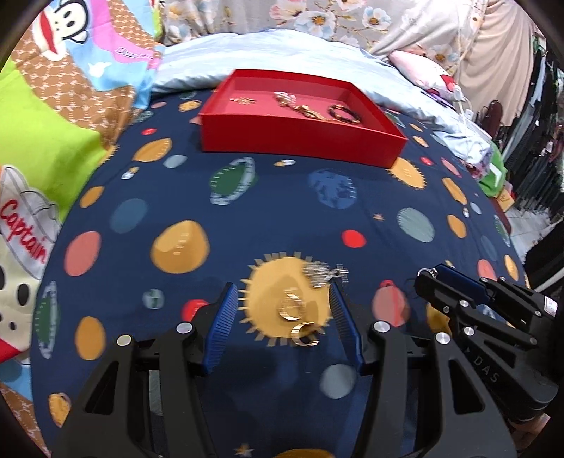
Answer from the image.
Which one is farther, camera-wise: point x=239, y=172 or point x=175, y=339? point x=239, y=172
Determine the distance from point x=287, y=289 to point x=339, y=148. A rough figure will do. 169 millimetres
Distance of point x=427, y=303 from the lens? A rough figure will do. 151 millimetres
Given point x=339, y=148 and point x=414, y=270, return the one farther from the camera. point x=339, y=148
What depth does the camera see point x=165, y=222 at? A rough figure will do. 167 millimetres
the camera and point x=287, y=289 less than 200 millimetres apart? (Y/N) Y
